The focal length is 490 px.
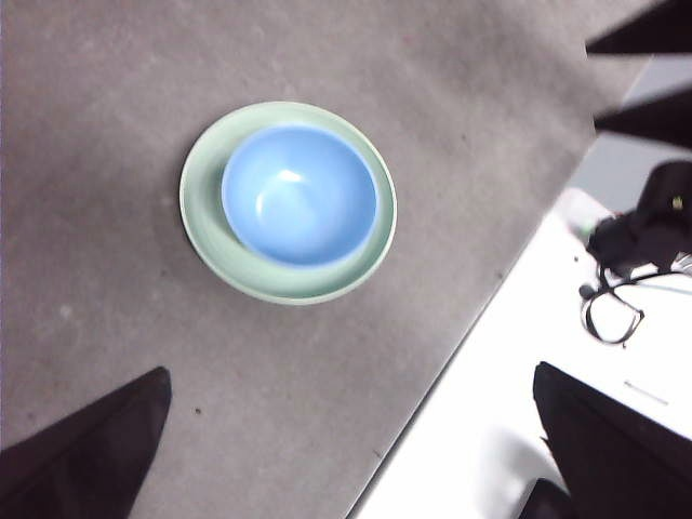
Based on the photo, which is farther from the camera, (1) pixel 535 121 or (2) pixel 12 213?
(1) pixel 535 121

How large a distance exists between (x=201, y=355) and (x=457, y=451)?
0.816 feet

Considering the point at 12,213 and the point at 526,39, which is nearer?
the point at 12,213

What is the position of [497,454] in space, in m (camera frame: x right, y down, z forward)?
(0.135, 0.183, 0.464)

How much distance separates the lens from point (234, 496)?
1.315 feet

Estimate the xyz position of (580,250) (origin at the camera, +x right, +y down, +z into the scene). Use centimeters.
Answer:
(25.3, -1.1, 55.1)

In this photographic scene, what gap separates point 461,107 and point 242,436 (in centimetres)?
42.3

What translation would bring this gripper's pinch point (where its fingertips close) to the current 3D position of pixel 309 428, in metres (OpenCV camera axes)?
(-0.040, 0.118, 0.307)

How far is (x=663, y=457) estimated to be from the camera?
0.255 feet

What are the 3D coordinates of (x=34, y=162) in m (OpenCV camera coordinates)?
(-0.283, -0.086, 0.436)

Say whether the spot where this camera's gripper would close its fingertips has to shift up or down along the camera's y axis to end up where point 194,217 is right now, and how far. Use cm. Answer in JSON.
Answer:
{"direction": "up", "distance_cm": 6.7}

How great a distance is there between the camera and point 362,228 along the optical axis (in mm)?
451

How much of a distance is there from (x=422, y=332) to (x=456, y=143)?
0.730 ft

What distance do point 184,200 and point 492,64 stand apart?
15.98 inches

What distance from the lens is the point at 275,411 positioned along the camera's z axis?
427mm

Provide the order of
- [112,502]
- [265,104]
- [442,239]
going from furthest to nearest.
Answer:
[442,239] > [265,104] > [112,502]

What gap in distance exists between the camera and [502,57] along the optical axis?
61.0cm

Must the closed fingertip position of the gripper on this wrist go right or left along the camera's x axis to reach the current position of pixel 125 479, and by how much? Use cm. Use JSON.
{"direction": "left", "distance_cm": 4.8}

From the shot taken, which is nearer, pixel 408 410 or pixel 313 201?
pixel 408 410

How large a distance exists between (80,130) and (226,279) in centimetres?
19.8

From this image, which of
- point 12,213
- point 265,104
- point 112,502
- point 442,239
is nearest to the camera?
point 112,502

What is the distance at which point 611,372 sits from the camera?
517 mm

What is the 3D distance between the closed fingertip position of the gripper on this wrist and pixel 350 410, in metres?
0.34

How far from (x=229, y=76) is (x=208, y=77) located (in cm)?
2.2

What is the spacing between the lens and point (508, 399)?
0.48m

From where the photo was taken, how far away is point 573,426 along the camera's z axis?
0.10 m

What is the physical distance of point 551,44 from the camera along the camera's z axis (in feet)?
2.09
